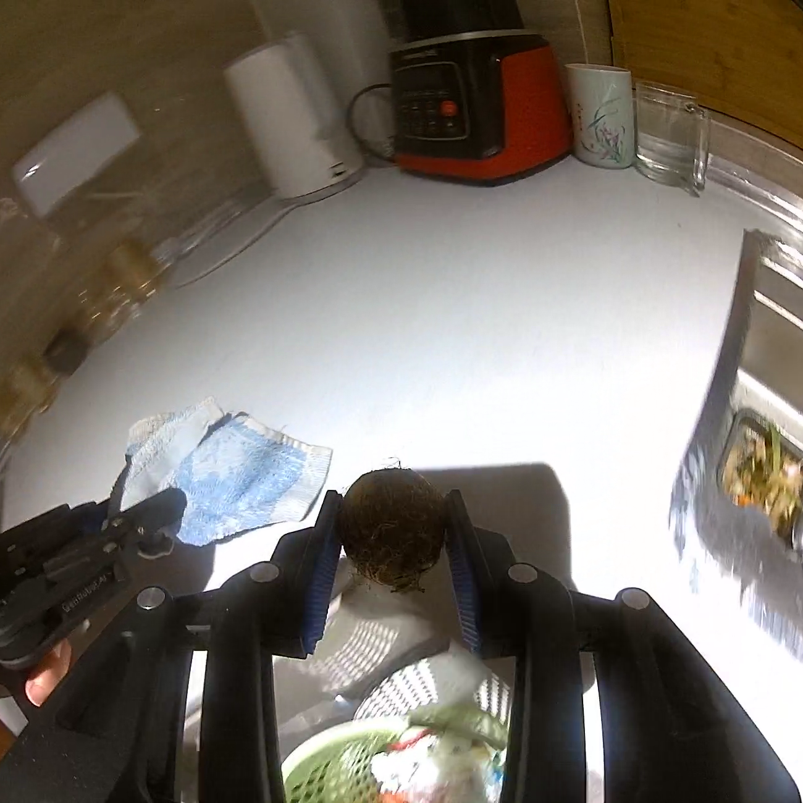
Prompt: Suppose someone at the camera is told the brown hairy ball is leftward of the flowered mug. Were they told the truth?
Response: yes

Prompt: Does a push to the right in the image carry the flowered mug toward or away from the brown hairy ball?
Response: away from

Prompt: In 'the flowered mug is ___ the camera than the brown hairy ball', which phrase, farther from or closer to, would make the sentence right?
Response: farther from

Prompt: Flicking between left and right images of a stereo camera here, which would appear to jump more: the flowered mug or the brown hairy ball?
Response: the brown hairy ball

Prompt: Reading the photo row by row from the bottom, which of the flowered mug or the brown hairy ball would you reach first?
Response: the brown hairy ball

